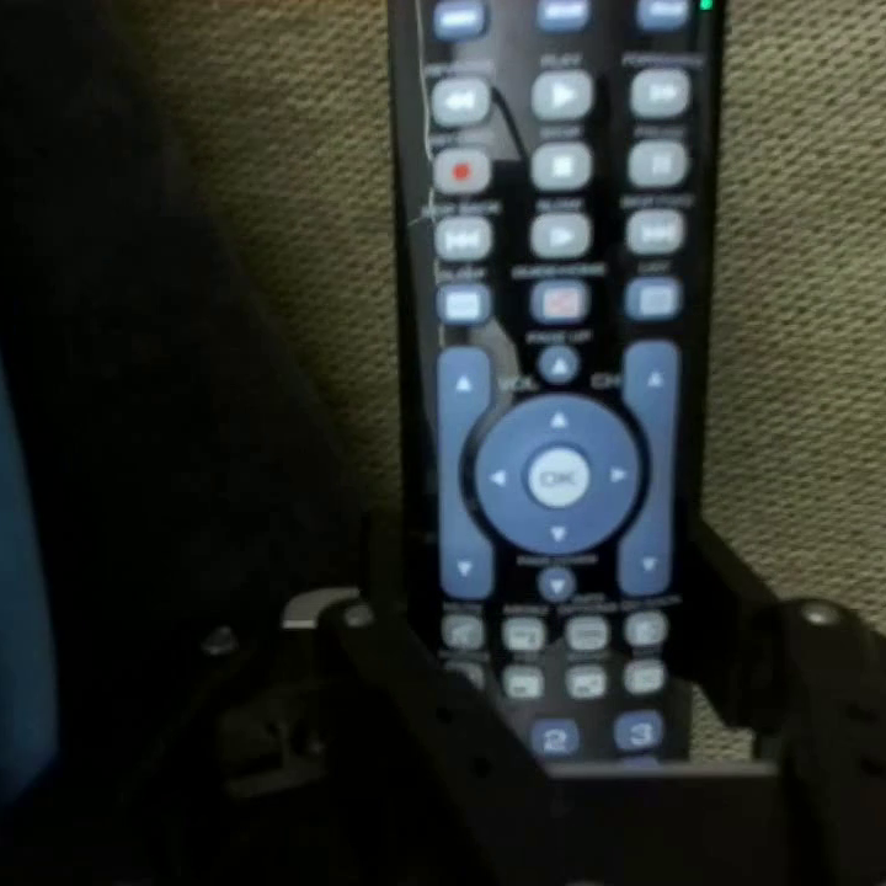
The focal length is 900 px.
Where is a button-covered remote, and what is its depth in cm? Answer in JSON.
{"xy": [556, 90], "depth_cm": 12.7}
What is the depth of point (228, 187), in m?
0.214
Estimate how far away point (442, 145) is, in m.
0.130
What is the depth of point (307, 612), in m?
0.133
